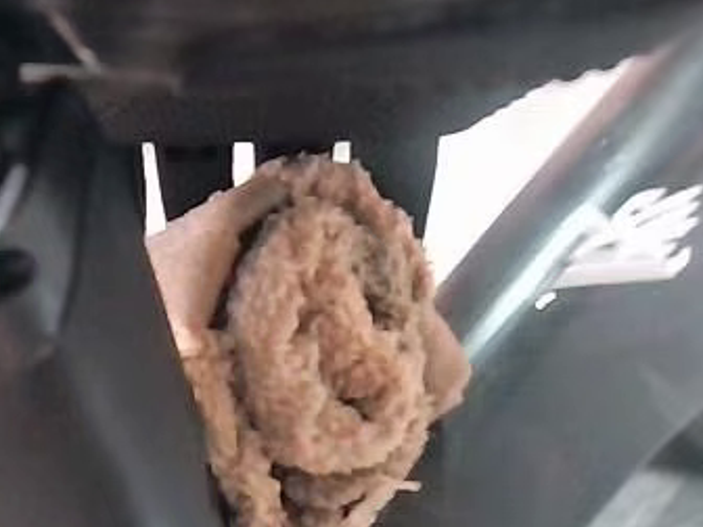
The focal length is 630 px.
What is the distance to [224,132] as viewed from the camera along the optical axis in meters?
0.070

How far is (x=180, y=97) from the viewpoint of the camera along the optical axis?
6.1cm

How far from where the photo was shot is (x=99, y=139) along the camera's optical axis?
0.062 metres

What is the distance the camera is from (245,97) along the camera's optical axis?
6.3 centimetres

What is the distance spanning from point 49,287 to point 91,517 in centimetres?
3.0

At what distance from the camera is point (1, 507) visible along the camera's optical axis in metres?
0.062

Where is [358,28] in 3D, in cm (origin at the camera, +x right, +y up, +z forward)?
(0.0, 2.0, 5.7)

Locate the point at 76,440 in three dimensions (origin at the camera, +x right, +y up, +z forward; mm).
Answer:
(-29, -18, 61)

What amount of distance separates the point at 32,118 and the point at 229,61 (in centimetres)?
1.9

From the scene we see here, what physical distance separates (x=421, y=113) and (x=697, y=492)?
0.345 ft

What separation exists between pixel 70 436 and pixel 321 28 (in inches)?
1.81

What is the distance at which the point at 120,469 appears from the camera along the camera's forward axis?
6.6 cm

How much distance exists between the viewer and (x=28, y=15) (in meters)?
0.051

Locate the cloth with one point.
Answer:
[323,356]

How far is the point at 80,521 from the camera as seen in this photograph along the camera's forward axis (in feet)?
0.216
